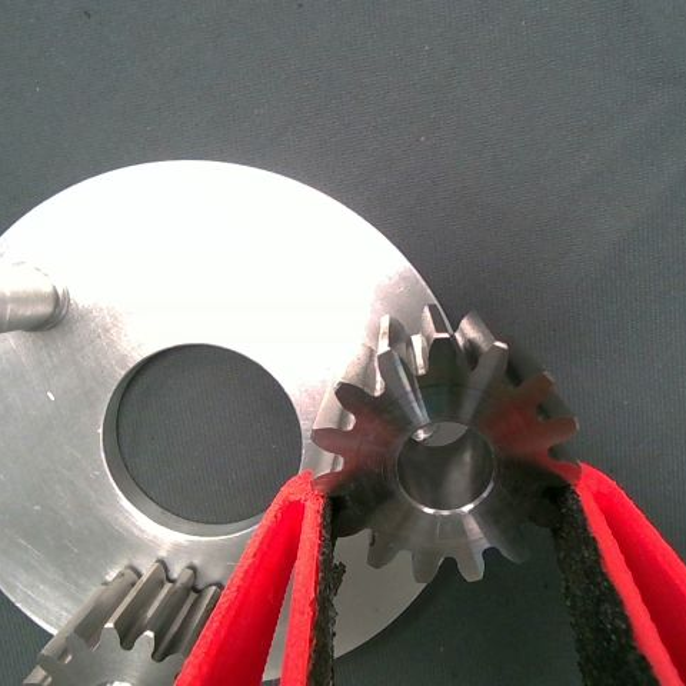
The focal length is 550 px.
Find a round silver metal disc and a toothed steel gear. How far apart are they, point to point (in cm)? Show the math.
Round silver metal disc: at (236, 257), depth ≈ 12.9 cm
Toothed steel gear: at (449, 468), depth ≈ 8.8 cm
Offset across the image ≈ 6.1 cm
Depth offset = 12.9 − 8.8 = 4.1 cm
Straight-line distance = √(offset across the image² + depth offset²) = √(6.1² + 4.1²) = 7.3 cm
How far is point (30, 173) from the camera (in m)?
0.131
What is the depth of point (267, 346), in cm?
13.2
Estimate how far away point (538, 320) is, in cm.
13.8
